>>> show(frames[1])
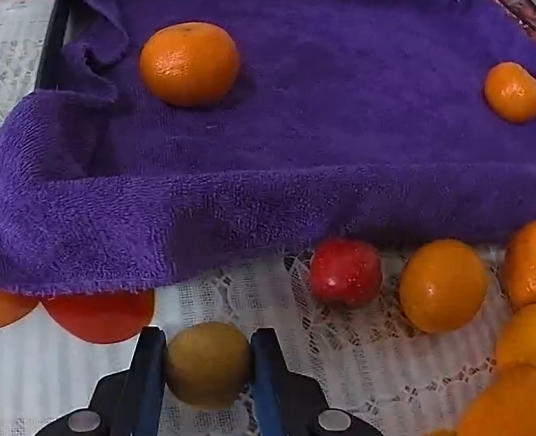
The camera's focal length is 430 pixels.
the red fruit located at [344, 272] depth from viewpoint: 0.129 meters
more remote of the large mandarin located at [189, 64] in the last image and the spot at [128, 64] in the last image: the spot at [128, 64] in the last image
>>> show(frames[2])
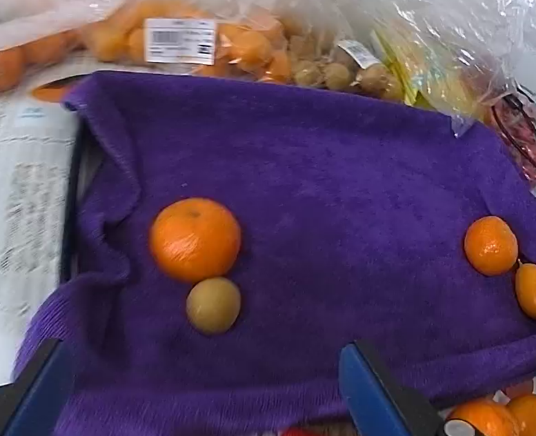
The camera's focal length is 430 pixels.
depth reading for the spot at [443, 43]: 0.272 meters
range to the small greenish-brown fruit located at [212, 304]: 0.181 meters
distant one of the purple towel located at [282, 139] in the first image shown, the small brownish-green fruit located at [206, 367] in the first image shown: the purple towel
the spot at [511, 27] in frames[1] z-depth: 0.276 meters
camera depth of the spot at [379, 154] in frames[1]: 0.190 meters
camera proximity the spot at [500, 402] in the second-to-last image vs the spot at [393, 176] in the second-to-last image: the spot at [500, 402] in the second-to-last image
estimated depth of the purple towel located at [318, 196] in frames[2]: 0.271 meters
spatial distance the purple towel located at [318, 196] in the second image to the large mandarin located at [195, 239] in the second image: 0.108 meters
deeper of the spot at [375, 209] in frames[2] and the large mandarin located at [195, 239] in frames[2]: the spot at [375, 209] in frames[2]
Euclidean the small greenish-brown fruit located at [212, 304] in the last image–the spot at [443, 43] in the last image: 0.242 meters
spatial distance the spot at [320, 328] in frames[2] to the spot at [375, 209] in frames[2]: 0.102 meters
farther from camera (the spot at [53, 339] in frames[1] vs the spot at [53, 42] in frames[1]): the spot at [53, 42] in frames[1]
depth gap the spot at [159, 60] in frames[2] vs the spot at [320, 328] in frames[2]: 0.100 meters
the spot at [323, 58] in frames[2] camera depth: 0.343 meters
